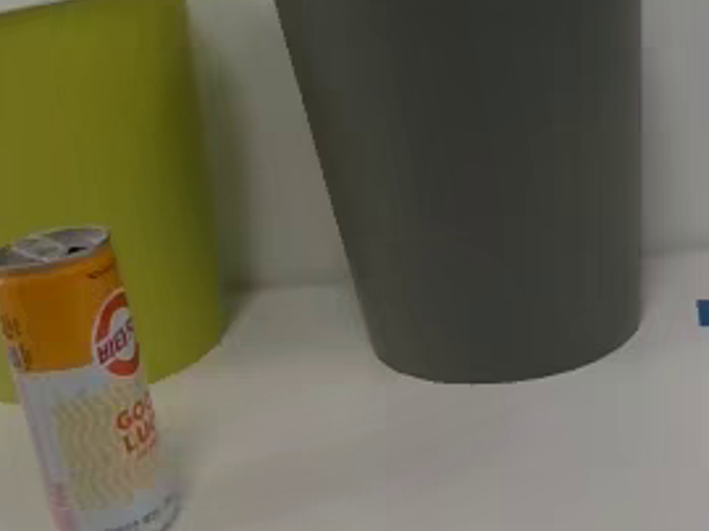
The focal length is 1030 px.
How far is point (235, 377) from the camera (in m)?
0.600
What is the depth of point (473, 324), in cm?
52.7
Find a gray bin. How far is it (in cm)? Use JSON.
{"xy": [481, 143], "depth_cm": 48.9}
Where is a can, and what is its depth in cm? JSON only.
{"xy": [66, 316], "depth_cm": 40.8}
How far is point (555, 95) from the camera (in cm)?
48.5
